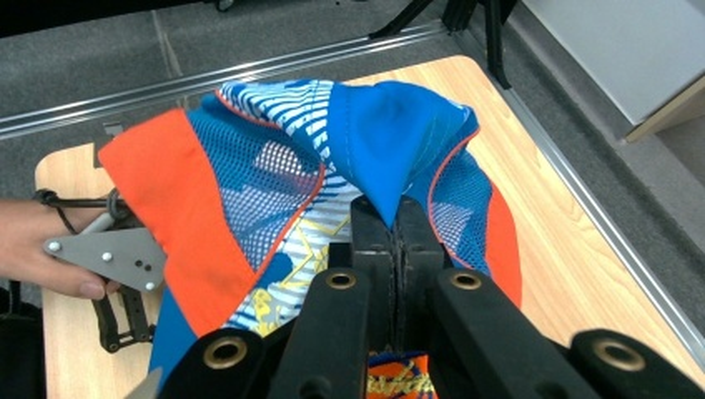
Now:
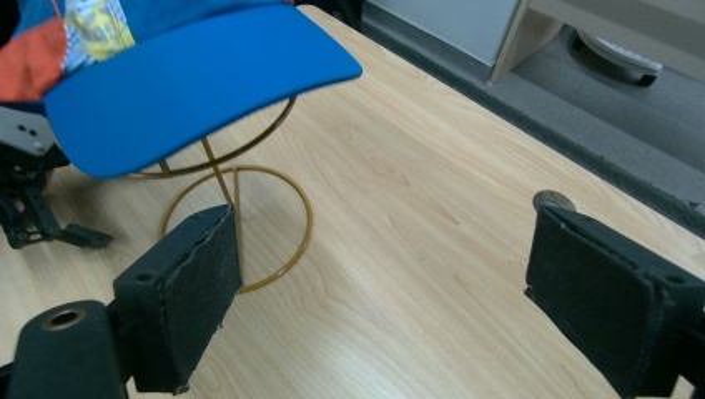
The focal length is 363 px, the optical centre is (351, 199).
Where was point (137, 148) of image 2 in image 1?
moved
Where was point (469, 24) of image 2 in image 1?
[631, 69]
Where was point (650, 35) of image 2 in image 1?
out of view
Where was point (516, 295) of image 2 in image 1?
out of view
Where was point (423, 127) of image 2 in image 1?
[557, 293]
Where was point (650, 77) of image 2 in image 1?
out of view
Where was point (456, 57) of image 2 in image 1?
[596, 98]
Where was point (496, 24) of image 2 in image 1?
[666, 81]
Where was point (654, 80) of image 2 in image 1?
out of view
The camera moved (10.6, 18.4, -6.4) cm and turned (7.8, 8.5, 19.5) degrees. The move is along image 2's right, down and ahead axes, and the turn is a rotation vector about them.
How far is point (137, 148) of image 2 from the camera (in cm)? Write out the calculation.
Match in image 1: it moved, so can't triangulate
Depth: about 13.6 cm
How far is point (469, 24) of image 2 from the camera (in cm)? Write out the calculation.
Match in image 1: (631, 69)
Lens distortion: small
Corrected for the turn = (631, 69) rotated by (-7.8, -8.5, -19.5) degrees = (501, 65)
Parallax in y = 65 - 24 = 41 px
Pixels from centre = 65 - 199 = -134 px
Depth = (focal length * move down - pixels from centre * move ahead) / parallax = (363 * 18.4 - (-134) * (-6.4)) / 41 = (6679.2 - 857.6) / 41 = 5821.6 / 41 = 142.0 cm
